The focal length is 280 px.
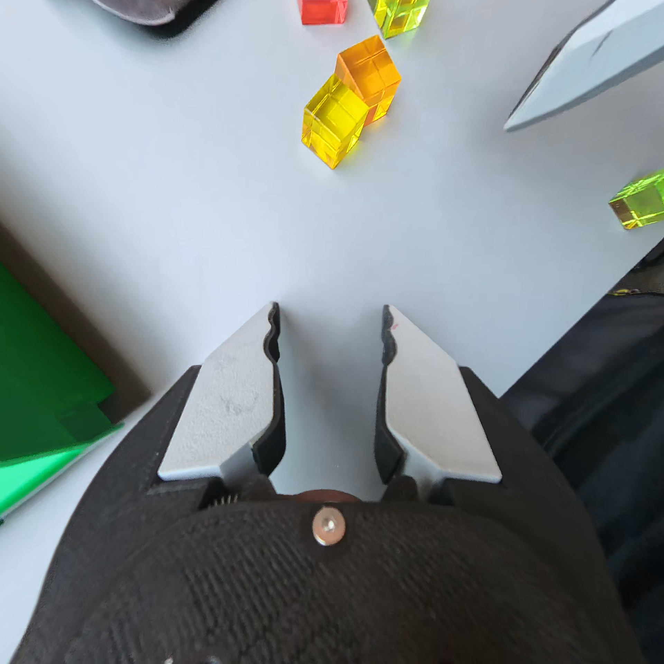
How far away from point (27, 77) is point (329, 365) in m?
0.21

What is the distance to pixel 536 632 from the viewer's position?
0.04 m

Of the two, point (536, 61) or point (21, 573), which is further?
point (536, 61)

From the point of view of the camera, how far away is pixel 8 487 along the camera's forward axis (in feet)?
0.32

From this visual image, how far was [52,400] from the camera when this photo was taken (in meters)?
0.10

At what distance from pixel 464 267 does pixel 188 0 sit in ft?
0.67

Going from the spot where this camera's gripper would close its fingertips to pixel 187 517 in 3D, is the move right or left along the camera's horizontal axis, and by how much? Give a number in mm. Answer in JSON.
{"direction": "left", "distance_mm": 26}

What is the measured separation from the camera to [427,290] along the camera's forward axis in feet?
0.57

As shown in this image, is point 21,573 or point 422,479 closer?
point 422,479

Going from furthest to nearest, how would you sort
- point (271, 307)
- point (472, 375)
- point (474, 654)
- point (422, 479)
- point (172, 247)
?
1. point (172, 247)
2. point (271, 307)
3. point (472, 375)
4. point (422, 479)
5. point (474, 654)

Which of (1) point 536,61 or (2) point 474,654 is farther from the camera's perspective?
(1) point 536,61

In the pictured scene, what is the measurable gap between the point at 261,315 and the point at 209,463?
0.218 ft

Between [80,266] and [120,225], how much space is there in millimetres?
29

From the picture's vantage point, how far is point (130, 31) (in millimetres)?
143

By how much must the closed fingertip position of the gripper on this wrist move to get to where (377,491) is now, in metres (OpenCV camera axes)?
(0.028, 0.113, 0.019)

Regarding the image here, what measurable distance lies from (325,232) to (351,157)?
4.7 centimetres

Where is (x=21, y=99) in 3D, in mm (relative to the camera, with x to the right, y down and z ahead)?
(-152, -114, 136)

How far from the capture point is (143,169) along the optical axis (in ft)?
0.48

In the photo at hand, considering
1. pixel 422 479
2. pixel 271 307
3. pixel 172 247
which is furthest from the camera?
pixel 172 247

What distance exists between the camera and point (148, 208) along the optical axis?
5.80 inches

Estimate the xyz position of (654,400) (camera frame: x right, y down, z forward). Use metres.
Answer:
(0.180, 0.038, 0.156)

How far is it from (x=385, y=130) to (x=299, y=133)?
5.1cm

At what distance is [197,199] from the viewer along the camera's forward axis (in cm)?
15.1

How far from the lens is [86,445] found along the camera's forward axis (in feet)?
0.32

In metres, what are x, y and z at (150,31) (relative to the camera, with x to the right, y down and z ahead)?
(-0.094, -0.156, 0.145)

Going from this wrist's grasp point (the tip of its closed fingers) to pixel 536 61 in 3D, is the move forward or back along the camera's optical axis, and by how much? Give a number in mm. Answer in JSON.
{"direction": "forward", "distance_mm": 28}

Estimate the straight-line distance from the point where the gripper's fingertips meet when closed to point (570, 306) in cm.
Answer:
16.8
